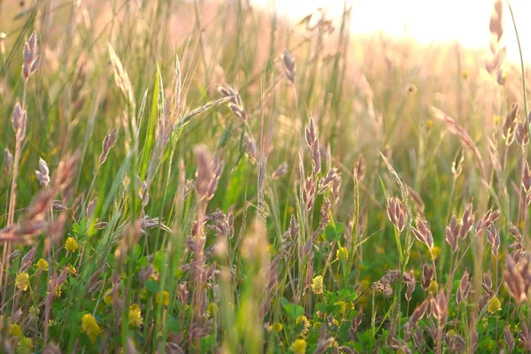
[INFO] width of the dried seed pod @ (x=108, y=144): 5 millimetres
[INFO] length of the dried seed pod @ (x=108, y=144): 19 millimetres
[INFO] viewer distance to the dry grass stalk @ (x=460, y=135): 417 millimetres
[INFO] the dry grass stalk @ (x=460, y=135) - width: 5 millimetres
